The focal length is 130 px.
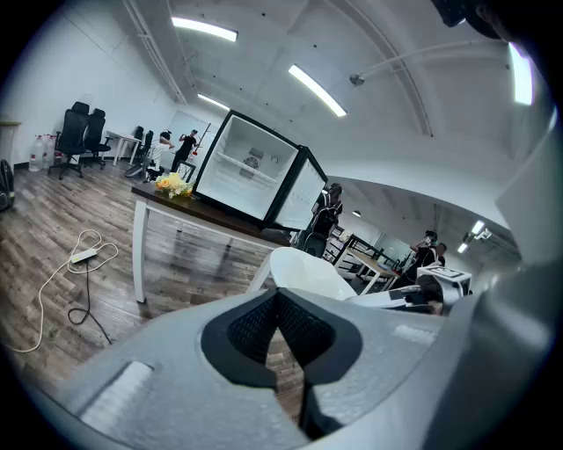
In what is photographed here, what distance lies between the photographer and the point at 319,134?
127.97 inches

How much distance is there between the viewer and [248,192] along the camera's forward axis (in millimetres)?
850

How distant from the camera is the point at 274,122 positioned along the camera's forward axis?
3598mm

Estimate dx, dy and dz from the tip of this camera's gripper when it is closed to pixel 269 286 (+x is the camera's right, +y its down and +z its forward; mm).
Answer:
(-135, 678, 1367)

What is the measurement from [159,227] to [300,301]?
6.433 ft

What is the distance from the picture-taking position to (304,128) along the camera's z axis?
3.387 m

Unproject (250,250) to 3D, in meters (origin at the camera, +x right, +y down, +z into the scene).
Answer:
(-0.477, 0.425, 2.050)

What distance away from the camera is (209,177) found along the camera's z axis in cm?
67.1

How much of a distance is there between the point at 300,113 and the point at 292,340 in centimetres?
416.3

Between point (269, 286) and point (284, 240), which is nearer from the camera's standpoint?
point (284, 240)

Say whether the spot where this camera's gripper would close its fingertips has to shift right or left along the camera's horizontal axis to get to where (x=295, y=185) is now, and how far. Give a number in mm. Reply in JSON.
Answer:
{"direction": "right", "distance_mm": 68}

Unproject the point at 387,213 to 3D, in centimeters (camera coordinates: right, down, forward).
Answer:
(336.1, -34.8, 350.9)

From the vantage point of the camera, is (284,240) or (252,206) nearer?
(284,240)

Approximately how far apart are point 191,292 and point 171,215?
764 millimetres

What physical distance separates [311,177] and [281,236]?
410 millimetres

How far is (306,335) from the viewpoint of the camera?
0.069 m

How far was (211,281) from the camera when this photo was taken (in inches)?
43.94

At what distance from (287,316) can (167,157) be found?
4.954 meters

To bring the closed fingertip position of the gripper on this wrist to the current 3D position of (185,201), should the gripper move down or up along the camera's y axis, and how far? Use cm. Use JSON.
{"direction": "up", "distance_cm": 15.5}

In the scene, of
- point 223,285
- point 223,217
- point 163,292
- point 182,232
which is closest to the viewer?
point 223,217

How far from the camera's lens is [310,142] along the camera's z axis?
3.791 metres

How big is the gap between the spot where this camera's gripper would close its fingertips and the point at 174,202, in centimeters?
58.0

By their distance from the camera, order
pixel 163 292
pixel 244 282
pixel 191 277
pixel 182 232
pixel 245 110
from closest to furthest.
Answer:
pixel 163 292
pixel 191 277
pixel 244 282
pixel 182 232
pixel 245 110

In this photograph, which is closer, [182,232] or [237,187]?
[237,187]

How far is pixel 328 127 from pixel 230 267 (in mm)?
3691

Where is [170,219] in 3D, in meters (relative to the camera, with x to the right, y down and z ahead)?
(-1.581, -0.070, 1.588)

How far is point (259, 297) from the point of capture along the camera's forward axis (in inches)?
3.59
